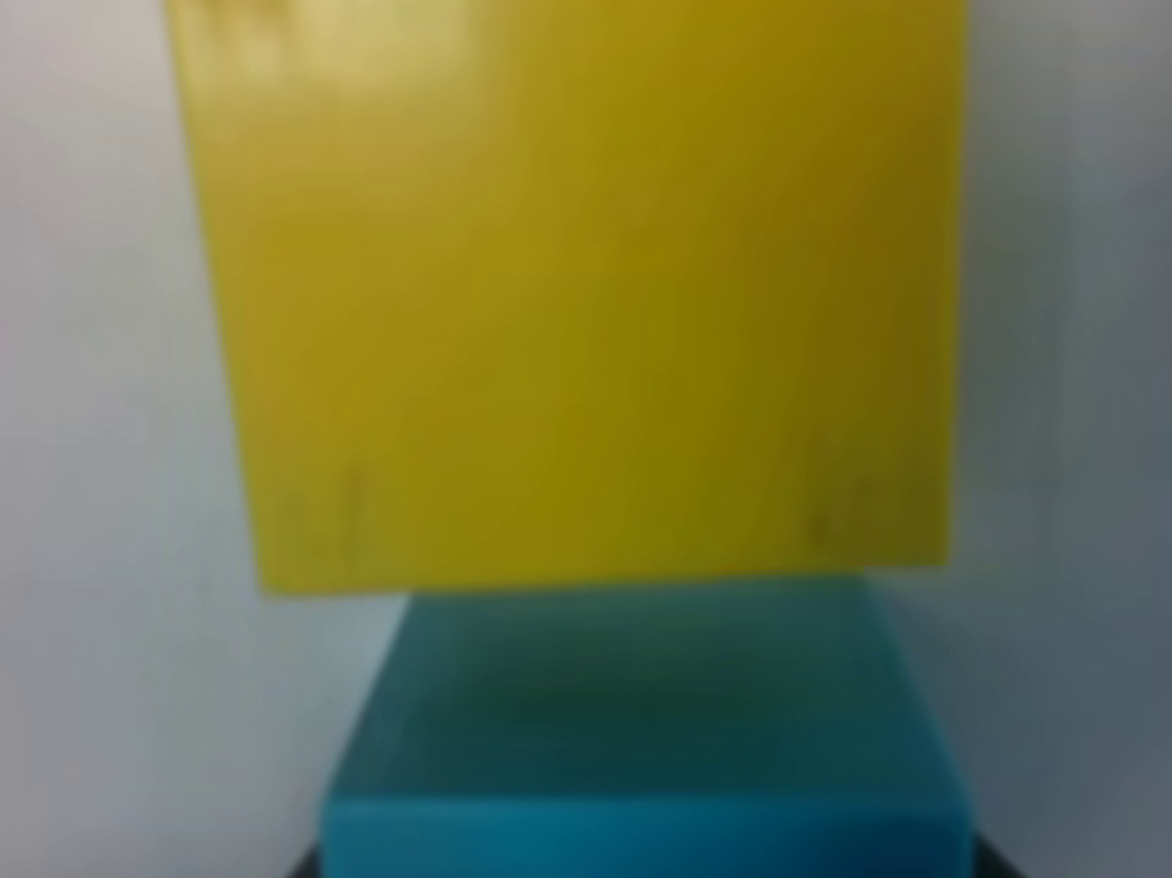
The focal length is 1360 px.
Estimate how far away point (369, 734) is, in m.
0.097
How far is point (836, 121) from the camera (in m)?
0.076
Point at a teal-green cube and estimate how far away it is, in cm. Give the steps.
Pixel: (648, 829)
Edges: (324, 825), (969, 825)
Apparent size = 969 - 324 = 645 px
Actual size ≈ 4.2 cm
Distance = focal length × actual size / apparent size = 1360 × 4.2 / 645 = 8.9 cm
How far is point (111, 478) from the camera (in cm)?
12.4
